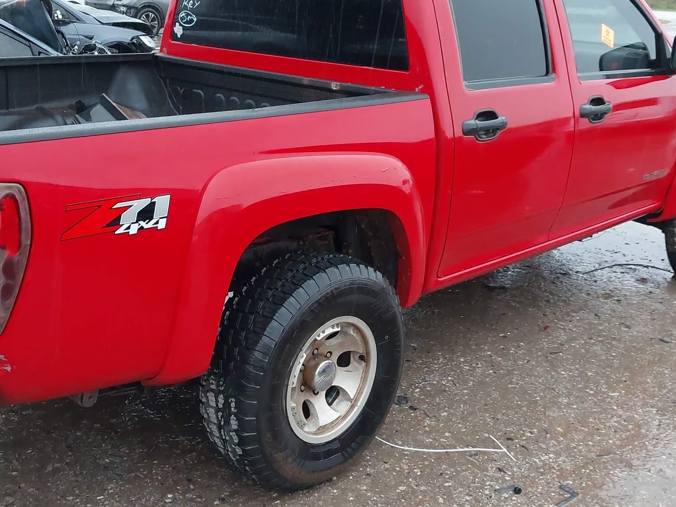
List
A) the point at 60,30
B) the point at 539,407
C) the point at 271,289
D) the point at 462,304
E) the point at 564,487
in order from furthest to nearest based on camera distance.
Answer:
1. the point at 60,30
2. the point at 462,304
3. the point at 539,407
4. the point at 564,487
5. the point at 271,289

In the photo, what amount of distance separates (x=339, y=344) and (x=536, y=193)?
1288 mm

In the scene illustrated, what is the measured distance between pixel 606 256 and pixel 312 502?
3.65 metres

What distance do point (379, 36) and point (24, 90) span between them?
1761 mm

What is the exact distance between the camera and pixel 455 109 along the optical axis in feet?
10.4

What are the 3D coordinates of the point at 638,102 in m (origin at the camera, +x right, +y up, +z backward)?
(1.50, 0.76, -4.14)

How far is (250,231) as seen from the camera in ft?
8.15

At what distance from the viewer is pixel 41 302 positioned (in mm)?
2069

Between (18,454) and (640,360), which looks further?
(640,360)

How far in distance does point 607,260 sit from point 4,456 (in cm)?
428

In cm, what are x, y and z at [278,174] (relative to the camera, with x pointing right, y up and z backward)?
(-19, 25, -254)

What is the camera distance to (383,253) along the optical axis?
3.27 meters

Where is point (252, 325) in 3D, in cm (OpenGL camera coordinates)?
(-28, -24, -263)

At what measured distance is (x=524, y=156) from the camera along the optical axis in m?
3.52

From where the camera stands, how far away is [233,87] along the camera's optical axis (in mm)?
3765

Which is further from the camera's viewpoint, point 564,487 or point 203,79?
point 203,79

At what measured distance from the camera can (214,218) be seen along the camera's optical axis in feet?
7.73

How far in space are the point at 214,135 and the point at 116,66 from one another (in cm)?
194

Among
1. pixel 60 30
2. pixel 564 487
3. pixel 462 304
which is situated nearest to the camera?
pixel 564 487

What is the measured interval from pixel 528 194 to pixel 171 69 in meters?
1.91

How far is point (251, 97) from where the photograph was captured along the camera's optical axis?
3672 mm

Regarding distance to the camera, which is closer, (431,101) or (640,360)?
(431,101)

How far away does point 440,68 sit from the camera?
313 cm
